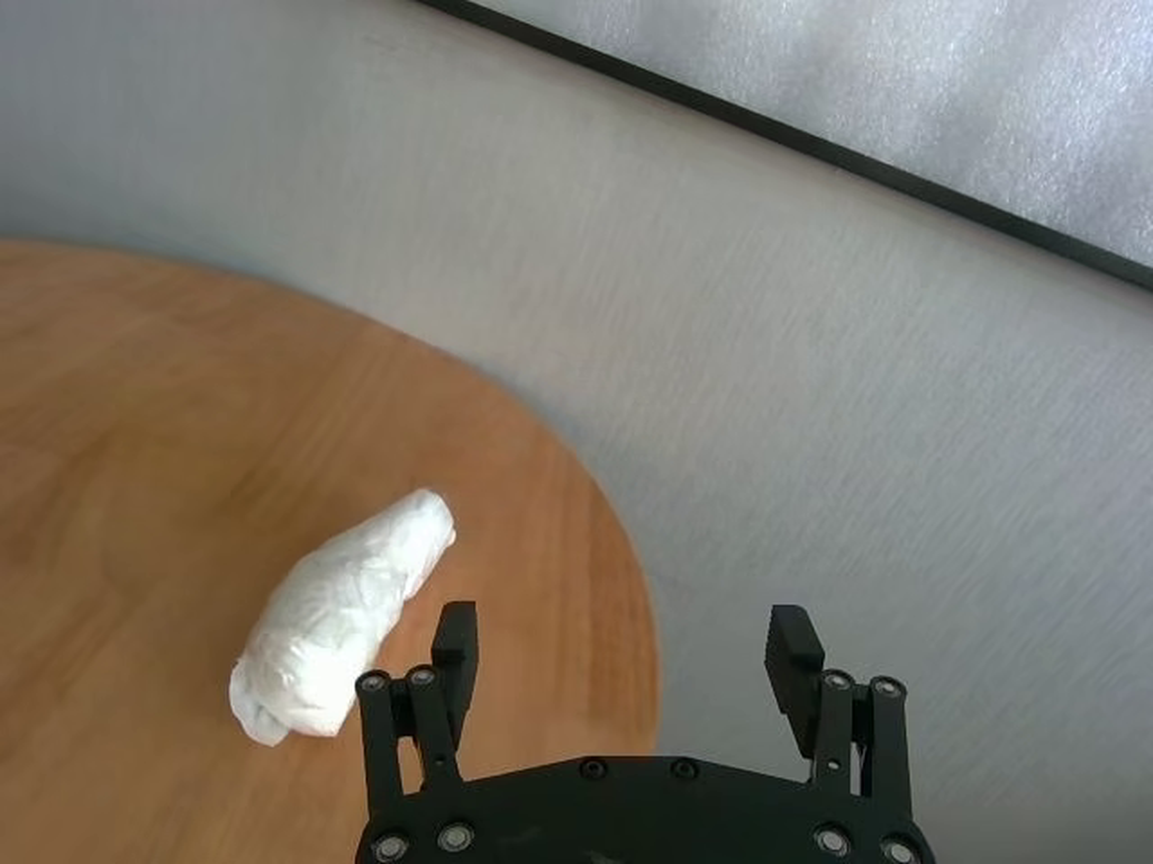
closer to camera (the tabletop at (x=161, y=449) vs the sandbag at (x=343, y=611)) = sandbag
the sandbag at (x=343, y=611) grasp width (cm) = 4.5
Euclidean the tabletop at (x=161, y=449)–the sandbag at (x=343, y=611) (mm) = 183
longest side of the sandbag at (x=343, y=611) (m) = 0.120
